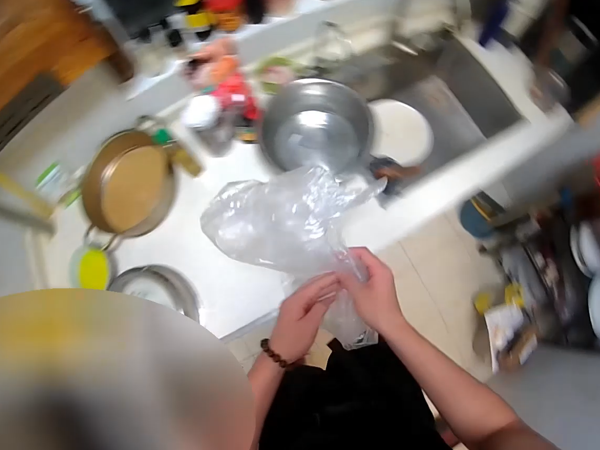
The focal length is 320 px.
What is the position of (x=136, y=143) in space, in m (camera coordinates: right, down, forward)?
(-0.464, -0.224, 0.803)

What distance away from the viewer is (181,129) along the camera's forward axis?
70.4 cm

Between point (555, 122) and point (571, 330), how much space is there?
92.8 centimetres

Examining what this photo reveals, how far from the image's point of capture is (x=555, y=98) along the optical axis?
74.6 cm

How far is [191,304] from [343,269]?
0.413 meters

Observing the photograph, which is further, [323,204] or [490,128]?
[490,128]

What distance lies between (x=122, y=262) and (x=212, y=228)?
17.42 inches

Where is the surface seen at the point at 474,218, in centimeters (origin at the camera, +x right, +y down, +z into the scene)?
(87.2, -2.9, 145.0)

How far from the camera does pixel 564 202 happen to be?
2.855ft

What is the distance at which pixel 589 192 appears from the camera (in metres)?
0.712

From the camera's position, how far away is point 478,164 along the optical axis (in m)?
0.787

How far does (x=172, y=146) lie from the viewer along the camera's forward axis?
2.414 feet

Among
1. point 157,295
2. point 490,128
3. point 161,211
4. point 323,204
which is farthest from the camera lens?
point 490,128

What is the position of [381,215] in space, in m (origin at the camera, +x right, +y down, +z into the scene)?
(0.195, -0.022, 0.759)

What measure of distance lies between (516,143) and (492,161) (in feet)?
0.391

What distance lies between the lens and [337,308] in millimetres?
489

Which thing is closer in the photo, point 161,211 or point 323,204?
point 323,204

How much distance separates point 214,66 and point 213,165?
9.97 inches

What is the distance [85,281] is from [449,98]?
132.5 cm

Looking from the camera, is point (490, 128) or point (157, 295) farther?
point (490, 128)

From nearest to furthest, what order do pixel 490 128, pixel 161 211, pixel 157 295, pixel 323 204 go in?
1. pixel 323 204
2. pixel 157 295
3. pixel 161 211
4. pixel 490 128

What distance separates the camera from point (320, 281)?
460 millimetres

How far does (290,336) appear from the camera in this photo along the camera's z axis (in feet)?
1.367
